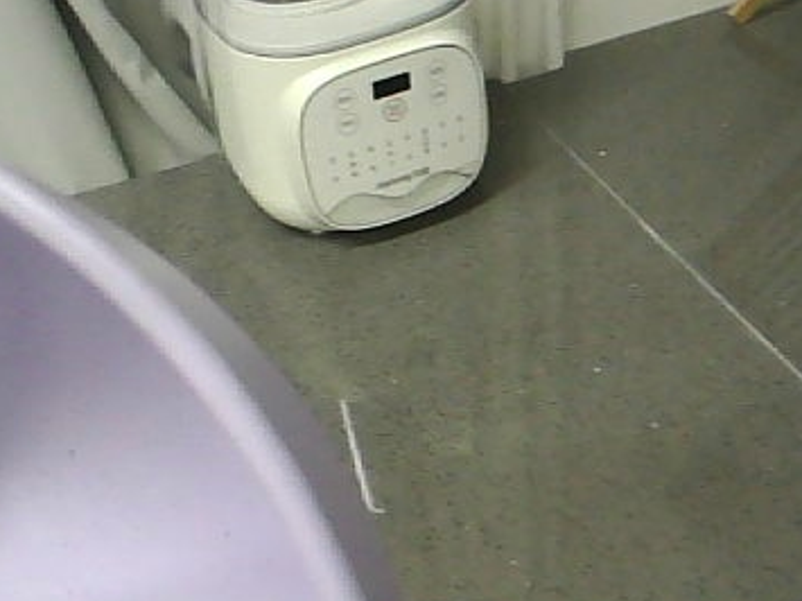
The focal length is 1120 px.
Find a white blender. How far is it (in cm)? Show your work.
Pixel: (344, 71)
Edges: (209, 78), (472, 36)
Apparent span = √((472 − 209)² + (78 − 36)²) = 266 px
True span ≈ 20.8 cm
Distance from the camera = focal length × true span / apparent span = 1120 × 20.8 / 266 = 87.6 cm
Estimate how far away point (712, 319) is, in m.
0.790
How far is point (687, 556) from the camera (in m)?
0.643
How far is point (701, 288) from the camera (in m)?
0.816
